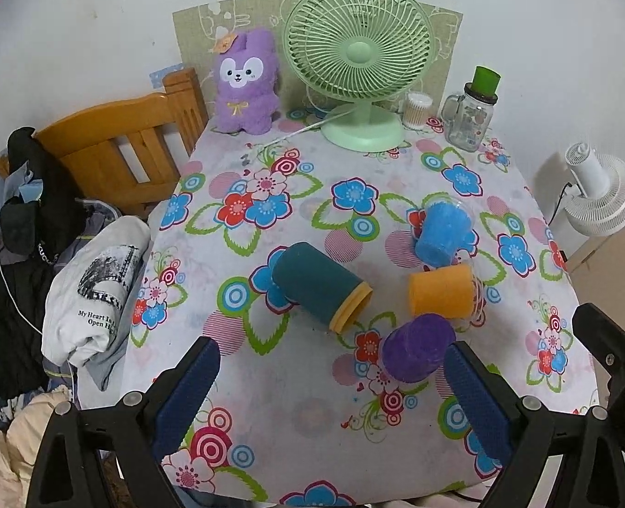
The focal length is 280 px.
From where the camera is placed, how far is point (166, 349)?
0.321 m

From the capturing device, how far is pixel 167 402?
0.069 m

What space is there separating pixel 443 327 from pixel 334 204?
26.0cm

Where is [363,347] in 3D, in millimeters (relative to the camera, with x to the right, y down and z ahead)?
(60, 111, 322)

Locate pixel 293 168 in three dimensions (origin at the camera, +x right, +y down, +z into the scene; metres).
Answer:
(-0.036, -0.153, 0.492)

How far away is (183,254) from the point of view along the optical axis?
1.312 ft

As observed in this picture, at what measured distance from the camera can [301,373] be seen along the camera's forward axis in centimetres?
30.7

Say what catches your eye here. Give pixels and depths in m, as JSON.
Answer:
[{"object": "blue cup", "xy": [444, 233], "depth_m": 0.340}, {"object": "orange cup", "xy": [442, 291], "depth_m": 0.296}, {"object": "cotton swab jar", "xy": [419, 111], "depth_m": 0.521}, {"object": "green desk fan", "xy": [359, 62], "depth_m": 0.328}, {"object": "purple cup", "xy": [417, 346], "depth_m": 0.243}, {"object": "purple plush rabbit", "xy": [246, 81], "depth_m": 0.466}]

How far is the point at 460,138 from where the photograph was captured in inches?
19.97

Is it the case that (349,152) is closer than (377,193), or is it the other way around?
(377,193)

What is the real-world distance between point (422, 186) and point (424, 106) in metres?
0.205

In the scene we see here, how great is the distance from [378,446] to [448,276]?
0.694 feet

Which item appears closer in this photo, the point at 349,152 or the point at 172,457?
the point at 172,457

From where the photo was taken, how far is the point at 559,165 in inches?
26.08

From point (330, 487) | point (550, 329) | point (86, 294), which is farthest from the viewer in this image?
point (86, 294)

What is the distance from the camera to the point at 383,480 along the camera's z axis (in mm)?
232

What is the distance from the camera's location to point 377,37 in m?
0.289

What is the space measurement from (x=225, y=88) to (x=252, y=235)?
0.323 metres
